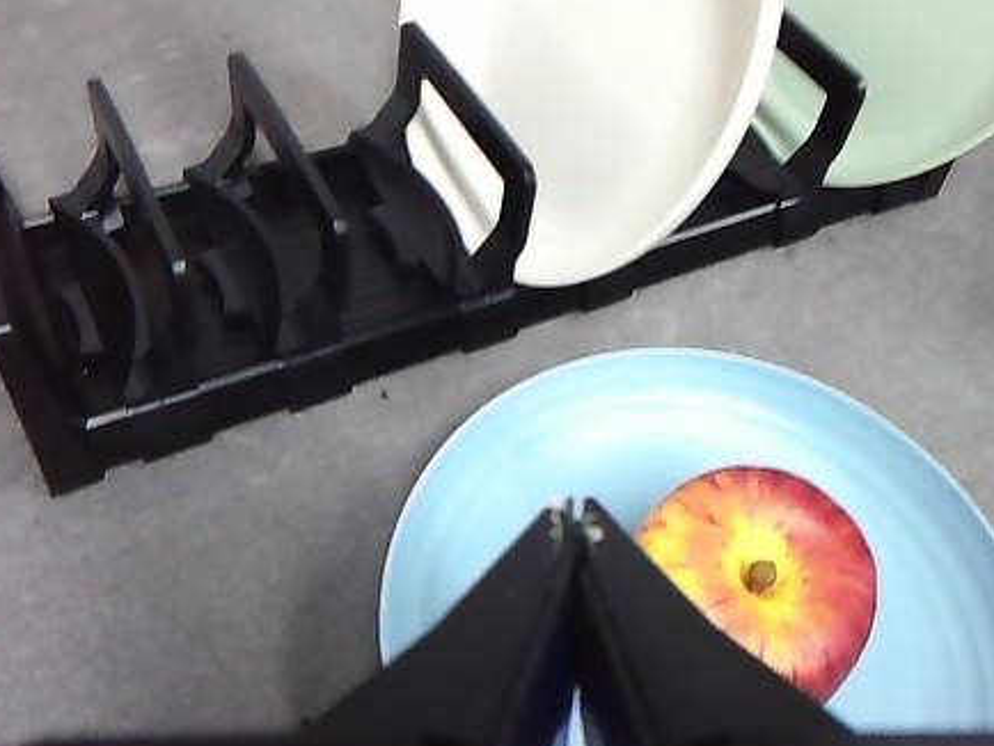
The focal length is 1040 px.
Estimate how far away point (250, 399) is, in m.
0.362
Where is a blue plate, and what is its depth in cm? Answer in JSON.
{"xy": [614, 426], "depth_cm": 37.2}
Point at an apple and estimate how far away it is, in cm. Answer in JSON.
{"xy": [756, 545], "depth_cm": 28.1}
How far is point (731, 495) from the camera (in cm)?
28.8
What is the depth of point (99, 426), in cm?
33.5
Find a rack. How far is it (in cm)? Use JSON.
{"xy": [161, 335], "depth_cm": 35.8}
